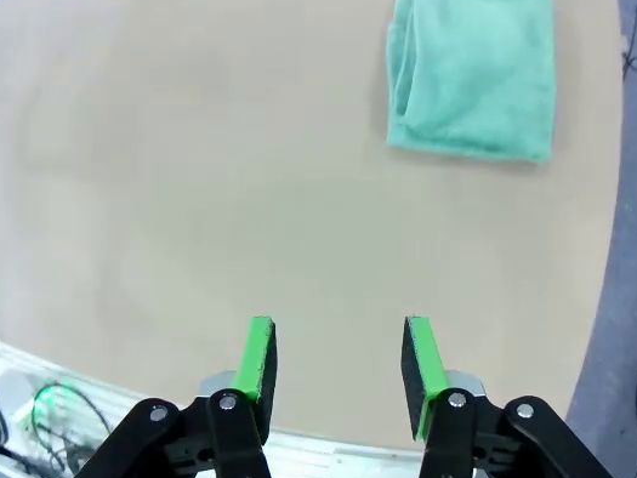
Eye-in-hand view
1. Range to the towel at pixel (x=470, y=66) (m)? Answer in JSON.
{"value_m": 0.390}
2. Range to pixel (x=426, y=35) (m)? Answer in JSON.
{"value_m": 0.386}
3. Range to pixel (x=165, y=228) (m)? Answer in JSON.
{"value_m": 0.515}
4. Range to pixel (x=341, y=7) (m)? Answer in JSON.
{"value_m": 0.438}
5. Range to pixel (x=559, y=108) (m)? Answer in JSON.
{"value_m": 0.412}
